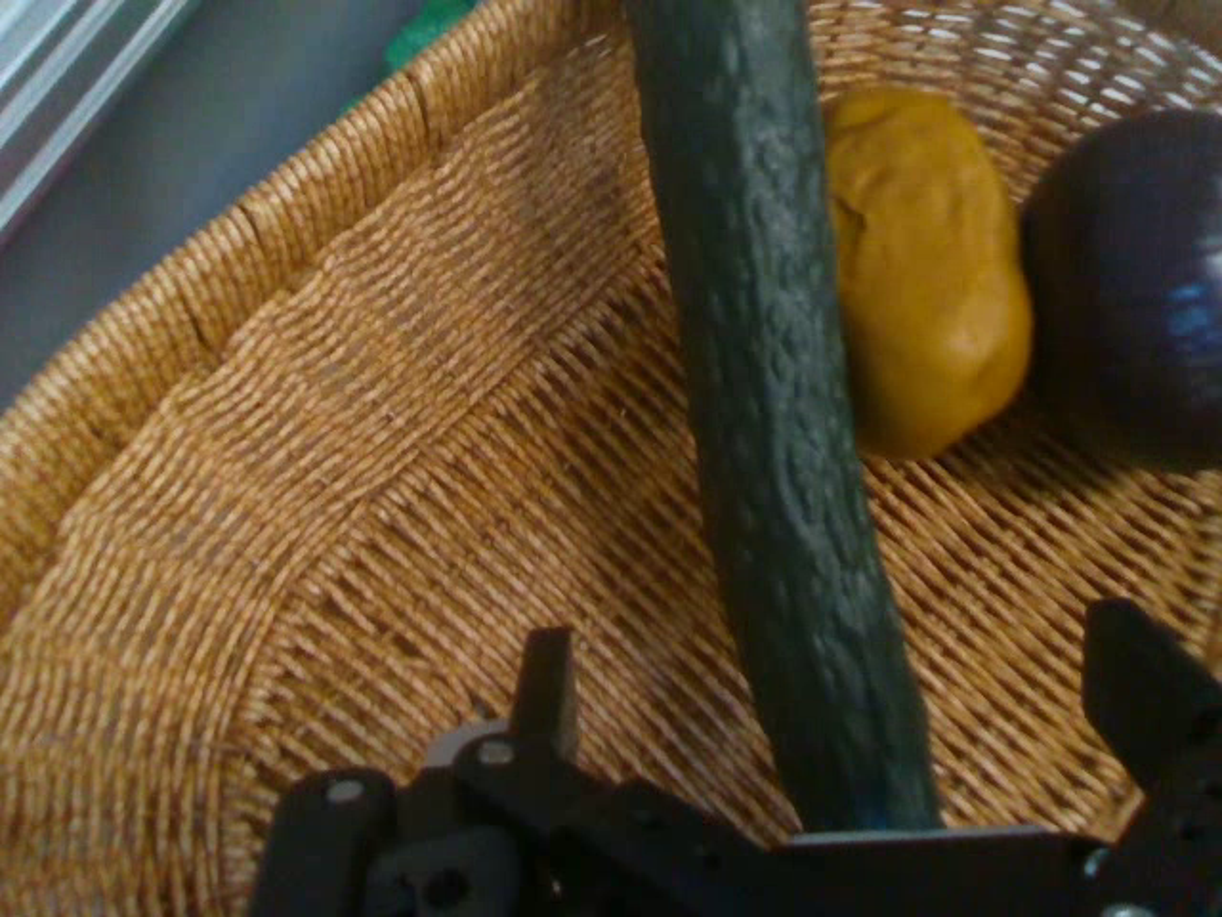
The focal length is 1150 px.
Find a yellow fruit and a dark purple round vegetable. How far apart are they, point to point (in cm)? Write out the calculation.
Yellow fruit: pixel (927, 270), depth: about 25.1 cm
Dark purple round vegetable: pixel (1137, 285), depth: about 24.3 cm
Difference across the image: about 4.2 cm
Depth difference = 25.1 - 24.3 = 0.8 cm
Straight-line distance = sqrt(difference across the image^2 + depth difference^2) = sqrt(4.2^2 + 0.8^2) = 4.3 cm
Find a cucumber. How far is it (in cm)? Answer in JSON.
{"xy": [764, 383], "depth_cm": 21.8}
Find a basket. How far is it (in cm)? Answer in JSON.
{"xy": [289, 476], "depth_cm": 27.0}
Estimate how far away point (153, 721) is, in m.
0.254
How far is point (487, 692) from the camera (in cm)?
27.2
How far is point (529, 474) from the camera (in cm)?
28.9
